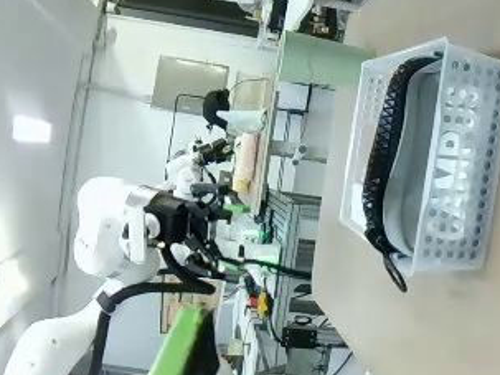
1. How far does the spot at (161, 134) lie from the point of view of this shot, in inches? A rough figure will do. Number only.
194
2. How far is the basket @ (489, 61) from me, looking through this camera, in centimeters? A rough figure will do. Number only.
51
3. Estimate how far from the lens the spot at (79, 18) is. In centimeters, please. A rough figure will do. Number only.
438
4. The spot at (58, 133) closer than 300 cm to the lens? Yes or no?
No.
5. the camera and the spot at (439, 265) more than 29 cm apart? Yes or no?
Yes.
